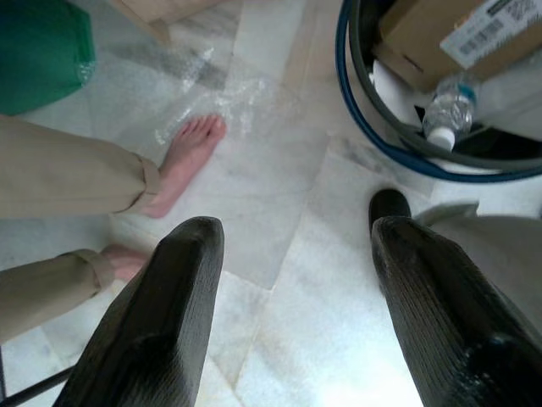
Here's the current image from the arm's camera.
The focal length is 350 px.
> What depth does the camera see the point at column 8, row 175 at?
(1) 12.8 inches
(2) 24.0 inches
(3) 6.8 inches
(1) 12.8 inches
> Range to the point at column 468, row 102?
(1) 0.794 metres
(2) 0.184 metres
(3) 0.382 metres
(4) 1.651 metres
(3) 0.382 metres
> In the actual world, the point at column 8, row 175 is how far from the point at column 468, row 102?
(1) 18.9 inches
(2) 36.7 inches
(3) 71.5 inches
(1) 18.9 inches
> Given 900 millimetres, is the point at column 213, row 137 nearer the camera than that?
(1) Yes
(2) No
(1) Yes
